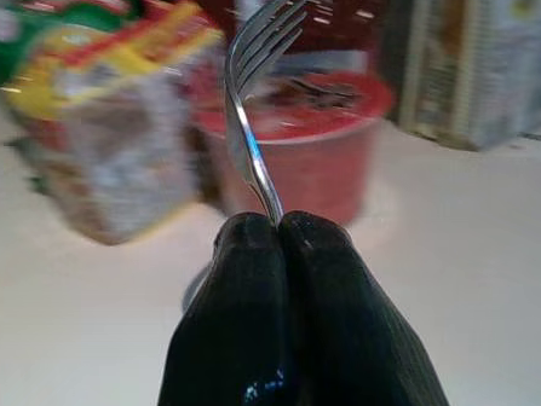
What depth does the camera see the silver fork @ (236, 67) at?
Depth: 4.7 in.
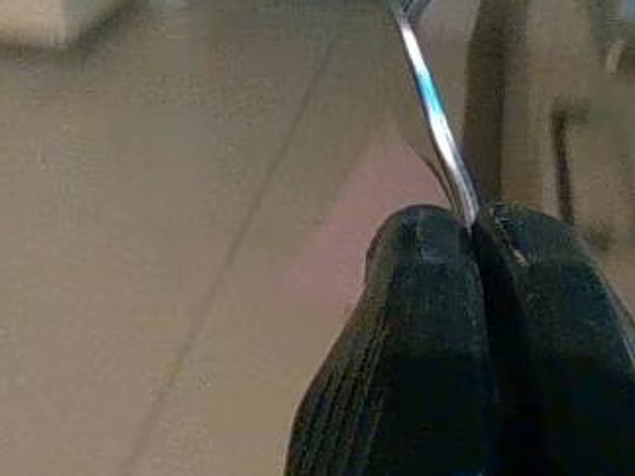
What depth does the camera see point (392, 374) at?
Depth: 2.5 in.
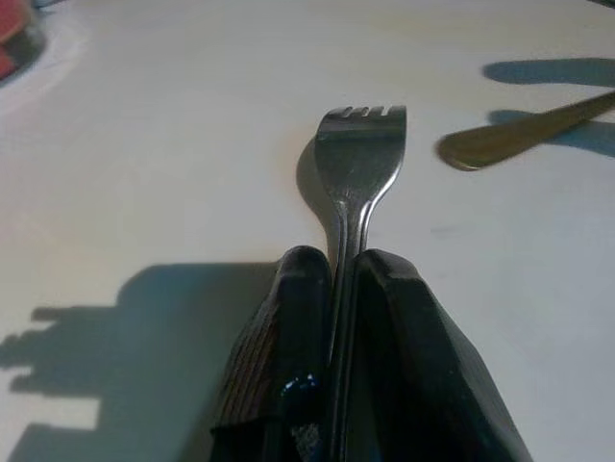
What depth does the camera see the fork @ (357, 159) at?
Depth: 5.0 in.
